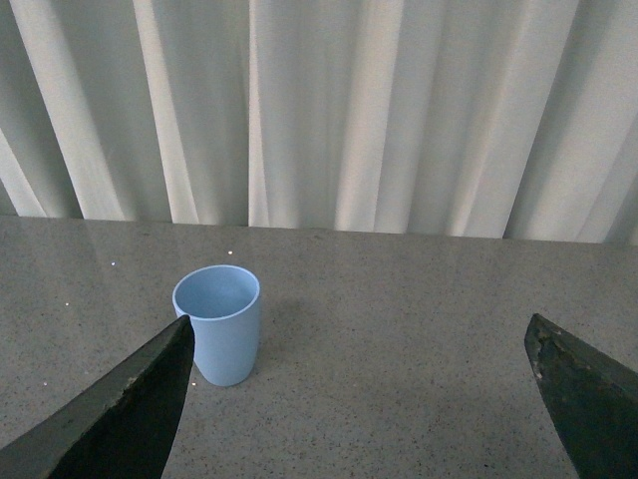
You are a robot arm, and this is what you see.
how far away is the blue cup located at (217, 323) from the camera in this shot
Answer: The blue cup located at (217, 323) has a depth from the camera of 34.0 centimeters.
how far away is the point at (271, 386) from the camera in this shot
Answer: The point at (271, 386) has a depth from the camera of 40.9 centimeters.
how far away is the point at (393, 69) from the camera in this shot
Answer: The point at (393, 69) has a depth from the camera of 52.5 centimeters.
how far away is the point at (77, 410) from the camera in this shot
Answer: The point at (77, 410) has a depth from the camera of 6.6 centimeters.
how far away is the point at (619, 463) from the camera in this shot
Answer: The point at (619, 463) has a depth from the camera of 7.3 centimeters.
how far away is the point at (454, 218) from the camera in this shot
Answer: The point at (454, 218) has a depth from the camera of 68.7 centimeters.
